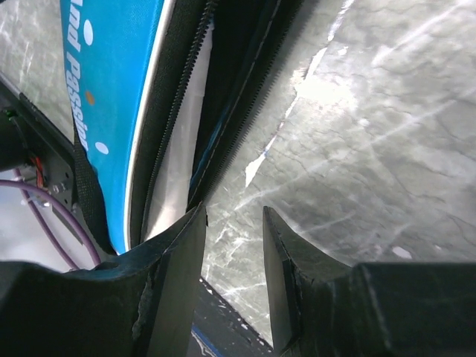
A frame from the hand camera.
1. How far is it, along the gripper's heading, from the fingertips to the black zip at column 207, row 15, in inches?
1.1
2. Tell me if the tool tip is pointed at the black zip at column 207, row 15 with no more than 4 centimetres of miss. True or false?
false
